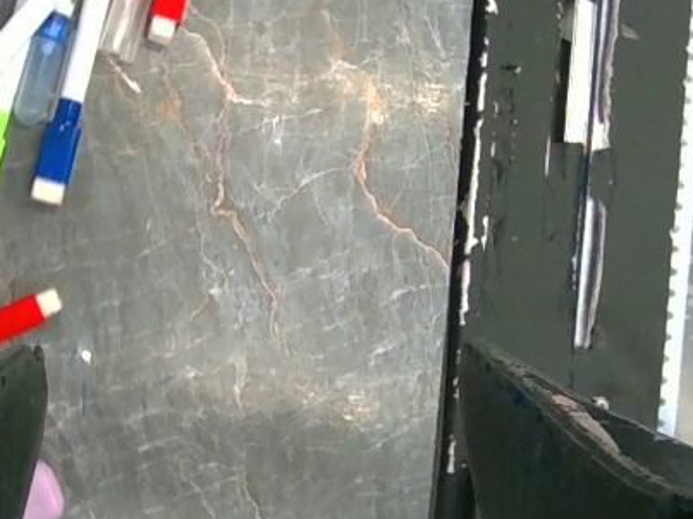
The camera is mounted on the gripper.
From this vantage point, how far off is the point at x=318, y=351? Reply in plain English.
Measured from the camera, the point at x=318, y=351 is 0.326 meters away.
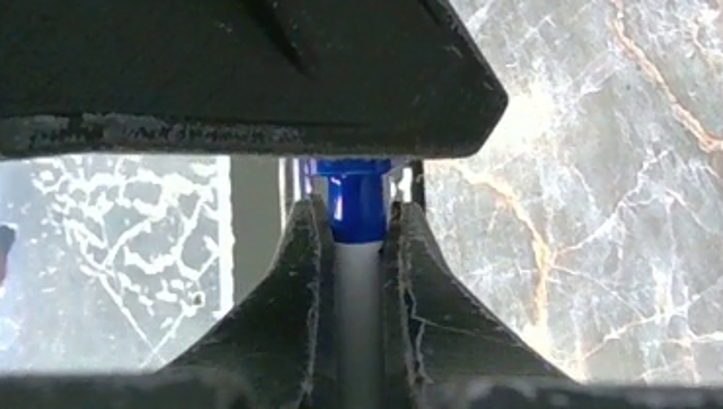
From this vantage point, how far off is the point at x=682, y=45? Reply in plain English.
Measured from the camera, the point at x=682, y=45 is 0.218 meters away.
